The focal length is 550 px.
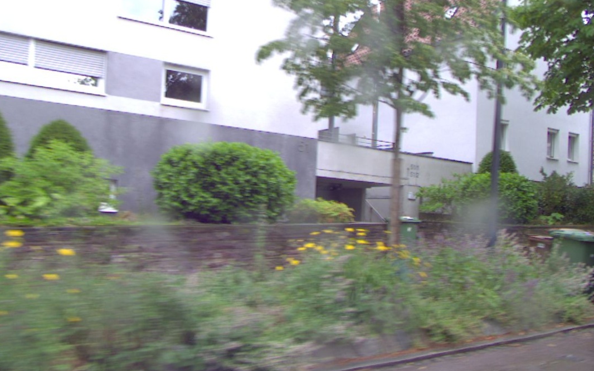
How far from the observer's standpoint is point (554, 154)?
2456cm

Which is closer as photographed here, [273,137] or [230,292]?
[230,292]

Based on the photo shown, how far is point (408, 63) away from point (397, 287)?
2.58 metres

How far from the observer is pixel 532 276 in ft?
27.3

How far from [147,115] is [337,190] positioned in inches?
386

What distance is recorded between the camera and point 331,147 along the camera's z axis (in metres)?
16.9

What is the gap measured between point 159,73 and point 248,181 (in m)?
4.78

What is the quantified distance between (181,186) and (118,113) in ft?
12.0

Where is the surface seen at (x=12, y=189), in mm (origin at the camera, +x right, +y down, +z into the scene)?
(-4506, 57, 8151)

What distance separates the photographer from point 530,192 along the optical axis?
57.3 ft

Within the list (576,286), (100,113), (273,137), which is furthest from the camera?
(273,137)

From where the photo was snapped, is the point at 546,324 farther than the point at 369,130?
No

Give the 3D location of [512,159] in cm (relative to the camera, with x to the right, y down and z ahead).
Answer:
(823, -95, 2282)

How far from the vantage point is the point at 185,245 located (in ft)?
29.5

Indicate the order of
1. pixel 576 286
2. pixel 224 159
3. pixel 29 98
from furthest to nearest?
pixel 29 98 > pixel 224 159 > pixel 576 286

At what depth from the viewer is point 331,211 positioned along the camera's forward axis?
38.8ft

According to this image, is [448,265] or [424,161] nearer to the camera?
[448,265]

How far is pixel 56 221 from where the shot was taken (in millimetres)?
7875

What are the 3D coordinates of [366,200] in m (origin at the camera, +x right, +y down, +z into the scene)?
(2.70, 0.58, 22.56)

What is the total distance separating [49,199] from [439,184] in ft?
44.9

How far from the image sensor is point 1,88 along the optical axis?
37.3ft

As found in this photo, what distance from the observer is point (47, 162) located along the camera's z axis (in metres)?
8.42

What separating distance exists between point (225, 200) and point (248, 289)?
4.48 metres
